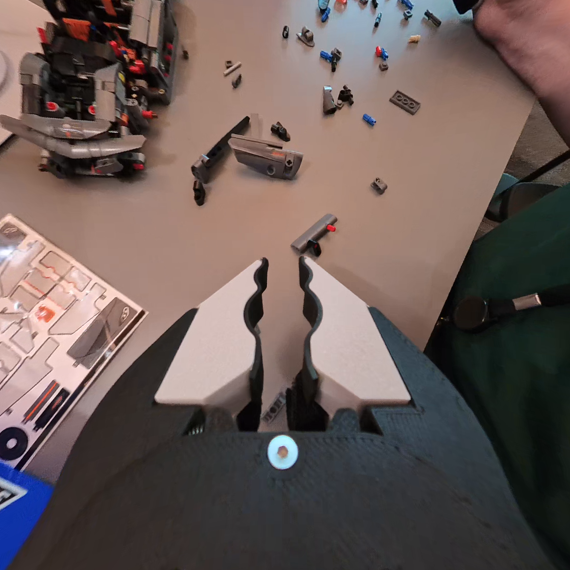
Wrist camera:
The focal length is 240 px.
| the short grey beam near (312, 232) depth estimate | 8.7 in |
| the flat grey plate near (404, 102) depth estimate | 10.5 in |
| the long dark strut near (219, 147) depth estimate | 9.3 in |
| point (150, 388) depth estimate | 2.6 in |
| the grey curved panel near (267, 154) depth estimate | 8.8 in |
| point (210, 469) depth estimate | 1.8 in |
